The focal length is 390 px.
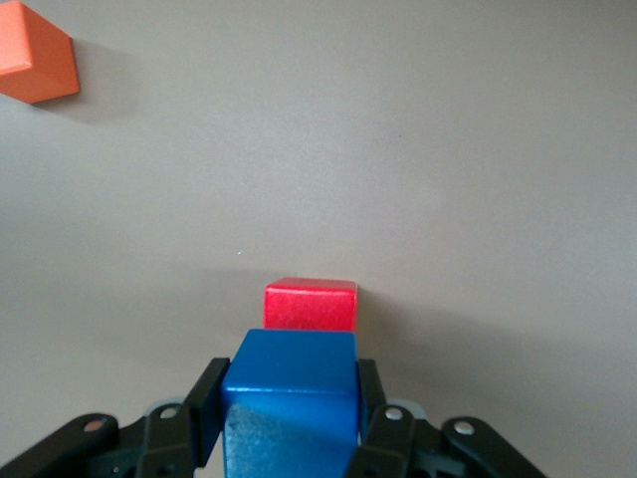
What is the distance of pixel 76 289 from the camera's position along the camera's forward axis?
1.032 ft

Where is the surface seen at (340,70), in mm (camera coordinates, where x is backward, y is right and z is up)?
(-294, 15, 130)

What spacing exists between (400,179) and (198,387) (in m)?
0.212

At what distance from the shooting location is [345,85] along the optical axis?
0.293 metres

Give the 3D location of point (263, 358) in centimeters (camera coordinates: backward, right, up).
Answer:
(-15.4, -2.3, -4.8)

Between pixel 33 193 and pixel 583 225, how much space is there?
1.425 ft

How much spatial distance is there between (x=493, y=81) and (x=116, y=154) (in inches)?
11.77

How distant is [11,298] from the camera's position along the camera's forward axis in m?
0.320

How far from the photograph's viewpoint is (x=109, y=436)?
105 millimetres

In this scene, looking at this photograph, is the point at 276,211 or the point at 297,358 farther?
the point at 276,211

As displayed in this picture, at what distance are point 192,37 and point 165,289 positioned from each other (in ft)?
0.663

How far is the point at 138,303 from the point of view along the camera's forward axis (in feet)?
1.016

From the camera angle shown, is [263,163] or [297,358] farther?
[263,163]

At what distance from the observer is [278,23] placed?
0.978 feet

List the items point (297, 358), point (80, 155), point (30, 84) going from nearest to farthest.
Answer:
point (297, 358) → point (30, 84) → point (80, 155)

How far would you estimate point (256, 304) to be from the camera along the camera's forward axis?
301mm

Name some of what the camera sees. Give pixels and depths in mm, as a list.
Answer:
- red block (312,304): 200 mm

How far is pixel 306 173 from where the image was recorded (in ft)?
0.972
